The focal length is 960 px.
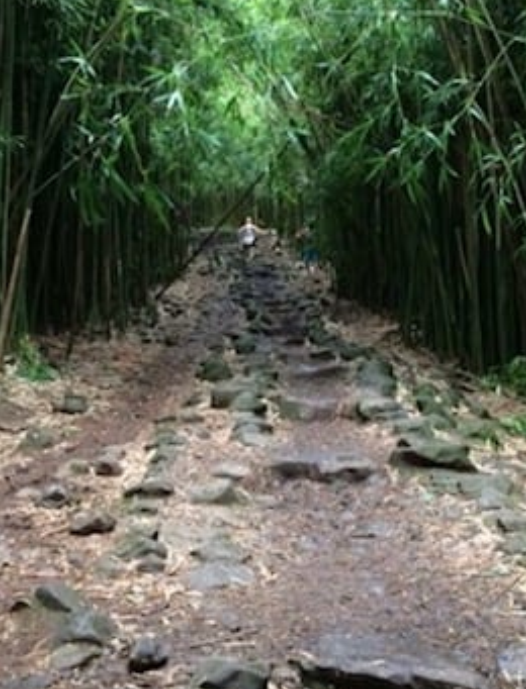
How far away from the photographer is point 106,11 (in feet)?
15.2

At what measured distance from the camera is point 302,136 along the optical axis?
715cm

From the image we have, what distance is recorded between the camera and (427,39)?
464 cm

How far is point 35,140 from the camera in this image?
4685 millimetres

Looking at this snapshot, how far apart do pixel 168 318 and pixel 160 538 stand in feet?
18.5

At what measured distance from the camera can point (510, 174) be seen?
411 cm

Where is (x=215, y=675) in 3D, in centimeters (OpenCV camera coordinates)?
(-8, 57, 162)

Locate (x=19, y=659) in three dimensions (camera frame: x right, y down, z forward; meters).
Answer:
(-0.45, 0.59, 1.77)

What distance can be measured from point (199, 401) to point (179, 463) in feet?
3.82

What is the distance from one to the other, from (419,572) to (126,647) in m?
0.77

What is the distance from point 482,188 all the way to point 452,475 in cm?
216

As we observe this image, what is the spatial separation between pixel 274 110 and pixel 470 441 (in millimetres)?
5051

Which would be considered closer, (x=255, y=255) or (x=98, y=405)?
(x=98, y=405)

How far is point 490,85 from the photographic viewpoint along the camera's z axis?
14.2 ft

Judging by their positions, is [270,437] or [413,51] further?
[413,51]

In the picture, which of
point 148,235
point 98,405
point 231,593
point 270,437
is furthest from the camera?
point 148,235

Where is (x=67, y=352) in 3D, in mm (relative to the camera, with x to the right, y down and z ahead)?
(-1084, 46, 5313)

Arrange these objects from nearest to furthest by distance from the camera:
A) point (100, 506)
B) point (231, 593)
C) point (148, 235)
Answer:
point (231, 593) < point (100, 506) < point (148, 235)

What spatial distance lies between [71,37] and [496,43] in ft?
6.37

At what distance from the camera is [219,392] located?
4.24 meters

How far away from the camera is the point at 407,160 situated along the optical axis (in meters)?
4.58

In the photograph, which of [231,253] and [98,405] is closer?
[98,405]

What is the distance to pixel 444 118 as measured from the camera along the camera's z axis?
4.75 metres
